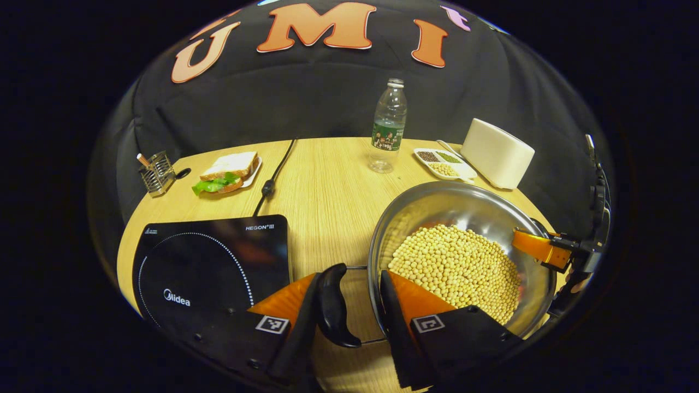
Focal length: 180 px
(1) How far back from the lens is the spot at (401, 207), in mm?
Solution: Roughly 186 millimetres.
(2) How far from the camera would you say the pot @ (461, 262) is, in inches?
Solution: Around 7.5 inches.
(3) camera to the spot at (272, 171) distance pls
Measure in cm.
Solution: Maybe 37.0 centimetres.
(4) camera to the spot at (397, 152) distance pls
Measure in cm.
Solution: I'd say 36.5 centimetres.
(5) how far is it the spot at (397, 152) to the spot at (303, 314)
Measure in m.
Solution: Around 0.370 metres, point to point.
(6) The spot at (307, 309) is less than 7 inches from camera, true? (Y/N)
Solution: Y.
